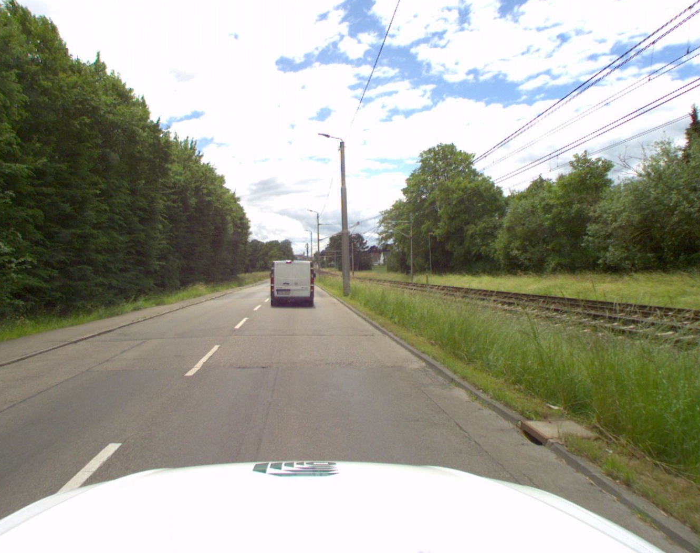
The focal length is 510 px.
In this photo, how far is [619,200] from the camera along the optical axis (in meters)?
37.4

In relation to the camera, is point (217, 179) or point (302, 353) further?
point (217, 179)

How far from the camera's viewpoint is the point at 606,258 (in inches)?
1513

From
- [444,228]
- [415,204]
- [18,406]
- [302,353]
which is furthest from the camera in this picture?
[415,204]

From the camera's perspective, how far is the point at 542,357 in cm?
640

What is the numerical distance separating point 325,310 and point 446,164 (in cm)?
5726

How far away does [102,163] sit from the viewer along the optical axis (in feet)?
75.7

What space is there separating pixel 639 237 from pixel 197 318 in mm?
29320

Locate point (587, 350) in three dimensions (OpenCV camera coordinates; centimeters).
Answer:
(214, 67, 503)

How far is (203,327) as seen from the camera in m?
13.6

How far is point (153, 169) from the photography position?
29360mm

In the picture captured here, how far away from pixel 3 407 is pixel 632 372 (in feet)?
22.2

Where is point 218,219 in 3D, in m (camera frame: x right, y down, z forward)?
(-14.38, -6.05, 53.36)

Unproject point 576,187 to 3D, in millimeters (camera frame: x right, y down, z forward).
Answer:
(17811, -7101, 43445)

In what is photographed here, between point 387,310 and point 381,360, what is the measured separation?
7.23 m

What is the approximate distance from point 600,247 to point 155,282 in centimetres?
3346

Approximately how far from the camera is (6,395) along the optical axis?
6.22 metres

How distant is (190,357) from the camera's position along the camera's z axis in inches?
349

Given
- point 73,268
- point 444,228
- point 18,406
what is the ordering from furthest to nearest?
point 444,228 → point 73,268 → point 18,406

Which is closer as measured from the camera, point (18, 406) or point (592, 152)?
point (18, 406)

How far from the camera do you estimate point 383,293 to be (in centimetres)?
1812

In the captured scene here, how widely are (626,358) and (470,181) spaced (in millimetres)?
69924
